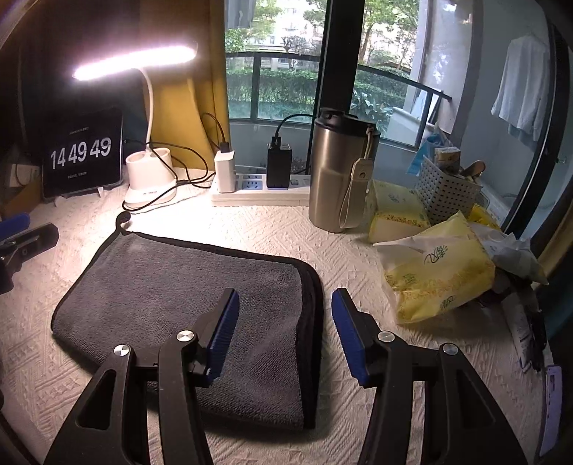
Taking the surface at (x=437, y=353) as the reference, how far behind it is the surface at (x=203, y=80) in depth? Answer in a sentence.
Measured from the camera, the surface at (x=203, y=80) sits behind the surface at (x=437, y=353) by 22.4 centimeters.
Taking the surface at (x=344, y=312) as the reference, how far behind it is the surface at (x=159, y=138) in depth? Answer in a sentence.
Measured from the camera, the surface at (x=159, y=138) sits behind the surface at (x=344, y=312) by 25.5 centimeters.
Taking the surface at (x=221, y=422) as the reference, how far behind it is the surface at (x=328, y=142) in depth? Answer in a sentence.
Measured from the camera, the surface at (x=328, y=142) sits behind the surface at (x=221, y=422) by 12.9 centimeters.
